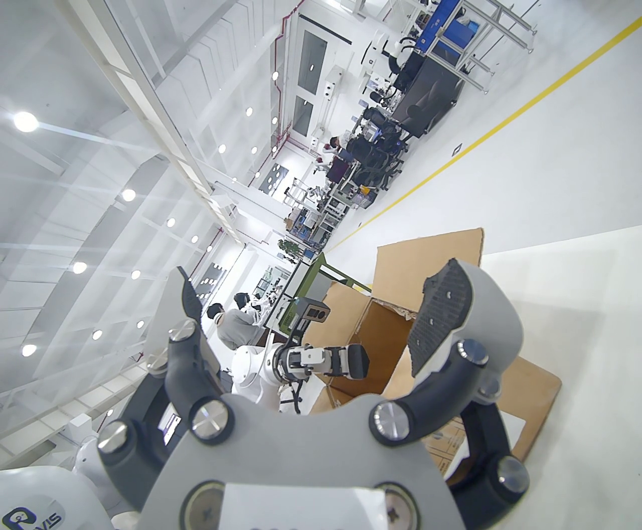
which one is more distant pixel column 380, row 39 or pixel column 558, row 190 pixel column 380, row 39
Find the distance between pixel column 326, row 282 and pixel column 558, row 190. 1.65 m
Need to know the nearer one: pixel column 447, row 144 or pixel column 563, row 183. pixel column 563, row 183
